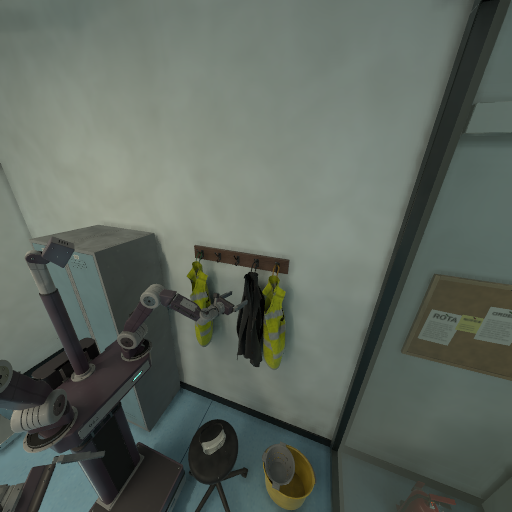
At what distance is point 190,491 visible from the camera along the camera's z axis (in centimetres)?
149.6

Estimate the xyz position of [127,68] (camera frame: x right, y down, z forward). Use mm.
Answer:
(-753, -1099, 1152)

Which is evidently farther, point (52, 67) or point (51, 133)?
point (51, 133)

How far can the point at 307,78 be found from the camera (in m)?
0.909

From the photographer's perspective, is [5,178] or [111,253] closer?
[111,253]

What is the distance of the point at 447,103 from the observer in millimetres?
758

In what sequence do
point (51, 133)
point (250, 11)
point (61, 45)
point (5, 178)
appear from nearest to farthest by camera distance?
point (250, 11) < point (61, 45) < point (51, 133) < point (5, 178)

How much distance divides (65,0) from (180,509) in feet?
10.977

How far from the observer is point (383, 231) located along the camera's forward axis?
1.033 m

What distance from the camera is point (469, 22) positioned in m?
0.694

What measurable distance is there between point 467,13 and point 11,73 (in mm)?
2672

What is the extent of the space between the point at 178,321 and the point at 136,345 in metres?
0.869

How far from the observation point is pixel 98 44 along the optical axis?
115.6 cm

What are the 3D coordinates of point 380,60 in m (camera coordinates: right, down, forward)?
(0.515, -0.809, 0.814)

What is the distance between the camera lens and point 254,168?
1.126 m

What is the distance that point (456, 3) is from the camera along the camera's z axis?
0.704m

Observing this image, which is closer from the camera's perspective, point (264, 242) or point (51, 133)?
point (264, 242)

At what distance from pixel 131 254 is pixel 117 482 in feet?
4.888

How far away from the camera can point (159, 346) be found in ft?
5.800

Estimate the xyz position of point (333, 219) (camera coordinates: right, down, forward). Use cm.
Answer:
(43.0, -20.2, 109.0)

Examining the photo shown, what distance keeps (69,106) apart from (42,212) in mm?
1110

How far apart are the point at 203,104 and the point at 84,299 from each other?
4.768 ft

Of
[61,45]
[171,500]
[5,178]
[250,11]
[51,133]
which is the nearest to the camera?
[250,11]
